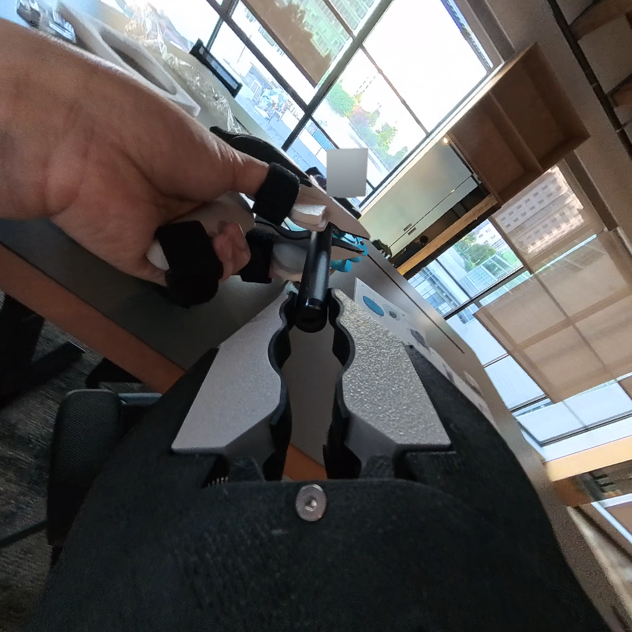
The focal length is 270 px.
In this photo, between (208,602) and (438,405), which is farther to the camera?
(438,405)

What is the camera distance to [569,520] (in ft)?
1.605

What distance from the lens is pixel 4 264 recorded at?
0.431 feet

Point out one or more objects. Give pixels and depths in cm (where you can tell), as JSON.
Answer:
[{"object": "blue assembly", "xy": [345, 264]}, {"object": "chair", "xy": [83, 436], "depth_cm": 42.9}]

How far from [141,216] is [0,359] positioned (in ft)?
3.416

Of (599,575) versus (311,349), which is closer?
(311,349)

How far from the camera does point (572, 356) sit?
4017mm

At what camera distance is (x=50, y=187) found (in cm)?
9.1

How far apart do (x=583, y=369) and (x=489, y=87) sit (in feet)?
13.821

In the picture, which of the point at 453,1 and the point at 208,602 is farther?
the point at 453,1

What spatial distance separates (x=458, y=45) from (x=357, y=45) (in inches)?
38.93

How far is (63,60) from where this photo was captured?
86 millimetres

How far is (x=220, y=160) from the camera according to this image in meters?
0.129

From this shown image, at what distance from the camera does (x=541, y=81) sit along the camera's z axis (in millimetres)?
2395

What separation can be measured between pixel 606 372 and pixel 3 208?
19.941ft

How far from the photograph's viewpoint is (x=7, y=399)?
2.871 feet

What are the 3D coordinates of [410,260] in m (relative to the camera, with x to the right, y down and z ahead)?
(1.130, -0.653, 3.172)

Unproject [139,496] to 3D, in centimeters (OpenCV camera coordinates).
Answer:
(-3.6, 3.7, 5.4)
